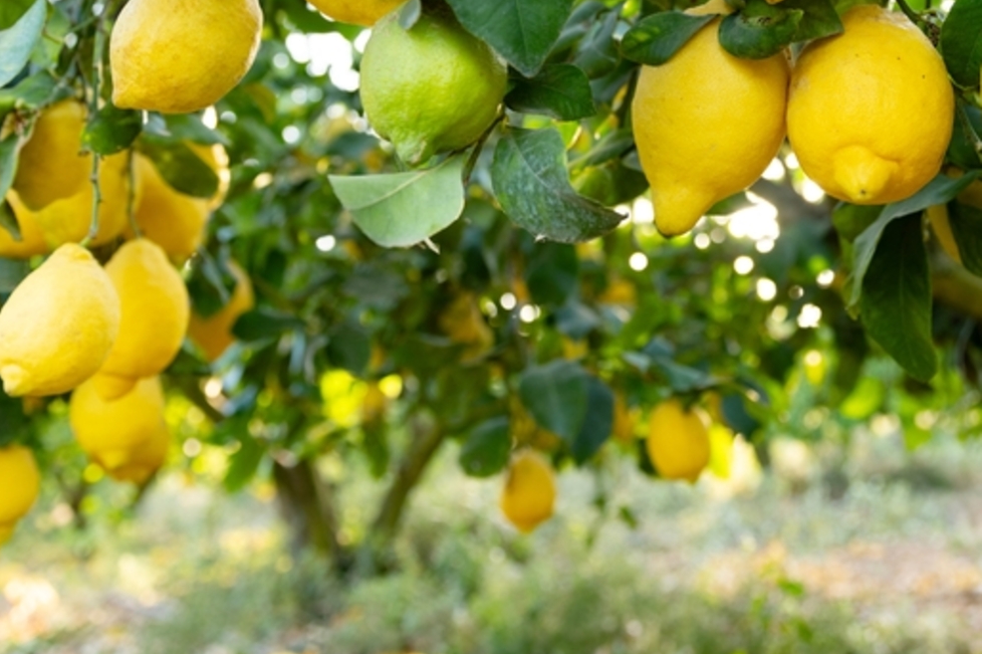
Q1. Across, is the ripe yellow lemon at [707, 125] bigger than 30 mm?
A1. yes

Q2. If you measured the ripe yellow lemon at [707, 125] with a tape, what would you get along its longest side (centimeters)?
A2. Best guess, 10.4 cm.

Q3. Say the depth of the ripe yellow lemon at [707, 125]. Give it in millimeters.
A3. I'd say 818 mm.

